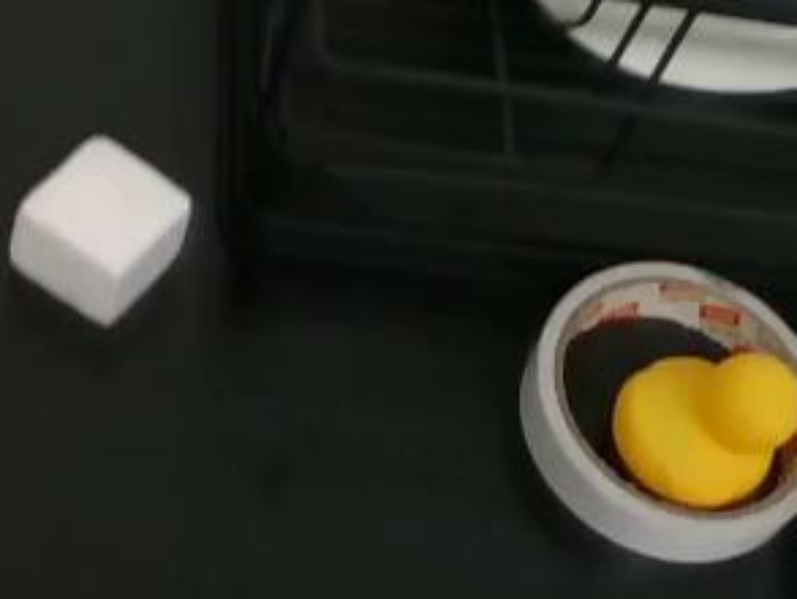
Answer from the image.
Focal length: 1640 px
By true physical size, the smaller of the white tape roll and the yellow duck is the yellow duck.
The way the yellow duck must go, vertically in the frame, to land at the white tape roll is up.
